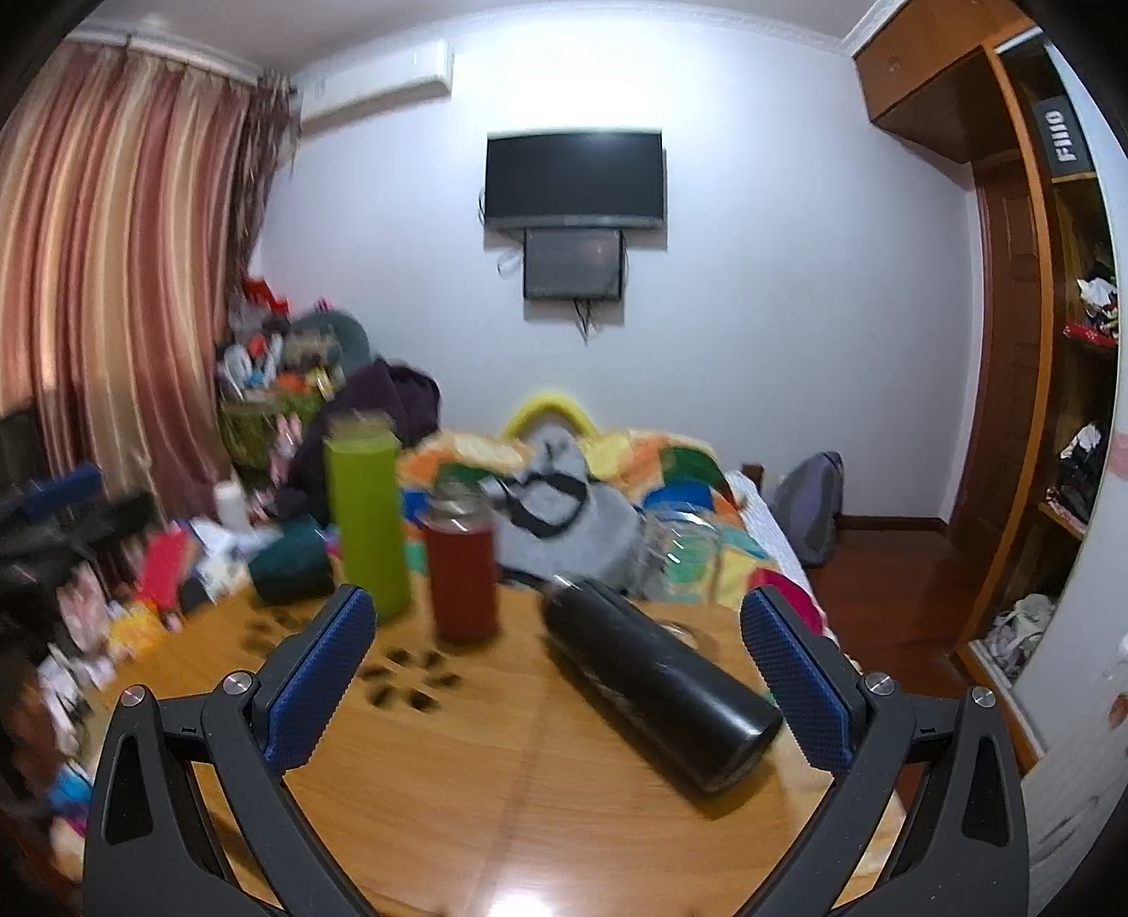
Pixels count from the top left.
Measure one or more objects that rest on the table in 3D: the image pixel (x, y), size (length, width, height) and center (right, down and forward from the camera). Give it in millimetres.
1. black cylindrical bottle: [710, 725], [192, 41, 63], [49, 147, 252] mm

